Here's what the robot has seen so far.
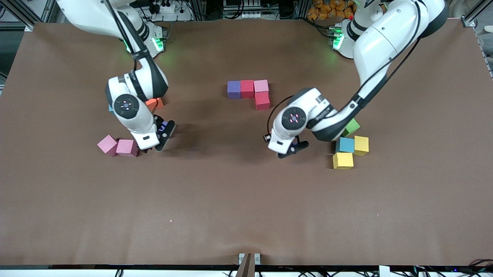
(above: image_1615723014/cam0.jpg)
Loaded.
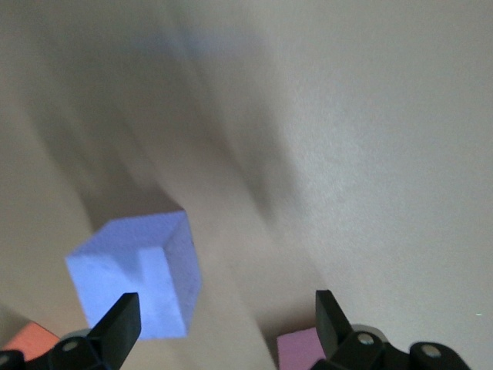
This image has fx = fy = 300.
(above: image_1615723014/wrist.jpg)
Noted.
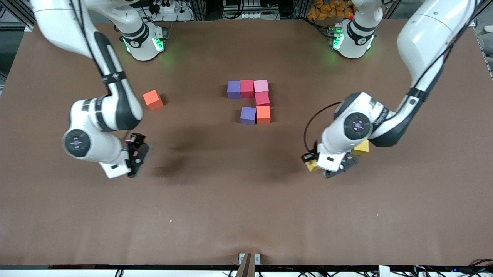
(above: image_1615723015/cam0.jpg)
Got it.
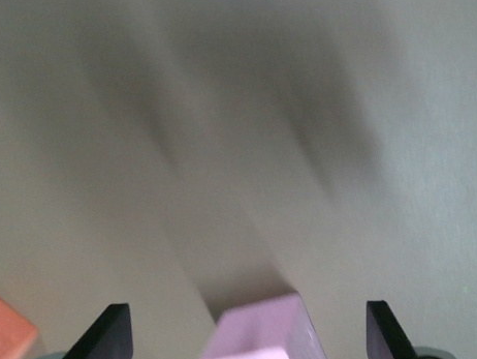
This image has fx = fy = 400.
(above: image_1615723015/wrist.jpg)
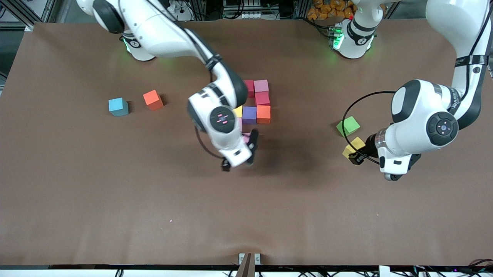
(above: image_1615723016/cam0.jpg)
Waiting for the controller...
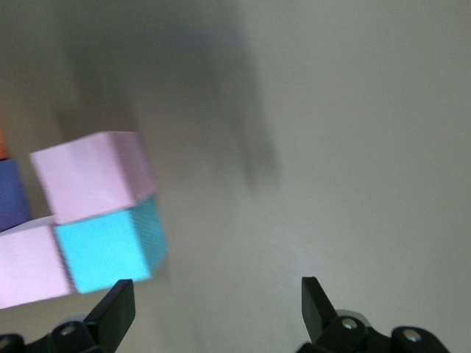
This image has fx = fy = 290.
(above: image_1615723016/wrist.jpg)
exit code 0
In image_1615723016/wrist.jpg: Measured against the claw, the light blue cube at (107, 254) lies left.
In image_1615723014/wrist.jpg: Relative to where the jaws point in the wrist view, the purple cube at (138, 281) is 5 millimeters up.
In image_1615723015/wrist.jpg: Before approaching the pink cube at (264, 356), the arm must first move 5 millimeters right and 59 millimeters down.
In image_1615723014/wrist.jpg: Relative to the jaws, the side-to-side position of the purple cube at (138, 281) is 51 millimeters left.
